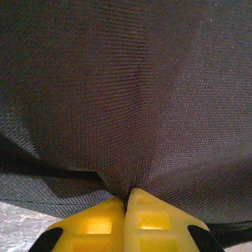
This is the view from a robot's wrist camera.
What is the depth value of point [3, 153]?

4.3 in or so.

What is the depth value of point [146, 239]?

2.5 in or so.

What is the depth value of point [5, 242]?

6.9 in or so.

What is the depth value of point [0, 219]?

6.5 in or so.

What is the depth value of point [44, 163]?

4.5 in or so.

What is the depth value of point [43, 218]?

7.1 in or so.

